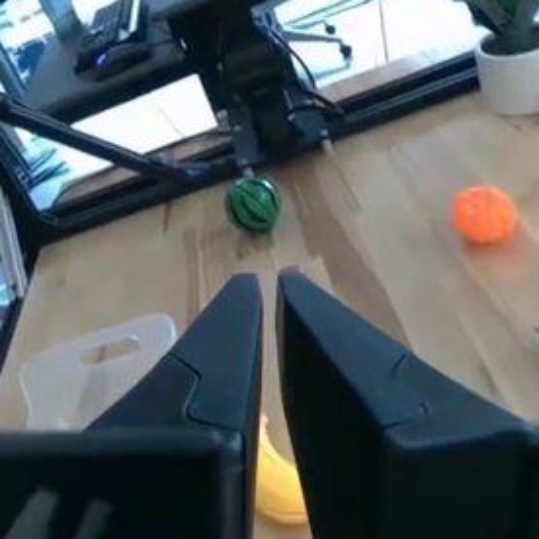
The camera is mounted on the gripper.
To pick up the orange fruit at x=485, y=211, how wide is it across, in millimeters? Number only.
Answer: 53
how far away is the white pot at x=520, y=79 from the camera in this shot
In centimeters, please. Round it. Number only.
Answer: 69
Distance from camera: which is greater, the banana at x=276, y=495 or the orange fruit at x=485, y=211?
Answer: orange fruit
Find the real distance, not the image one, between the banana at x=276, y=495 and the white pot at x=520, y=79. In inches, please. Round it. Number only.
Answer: 20
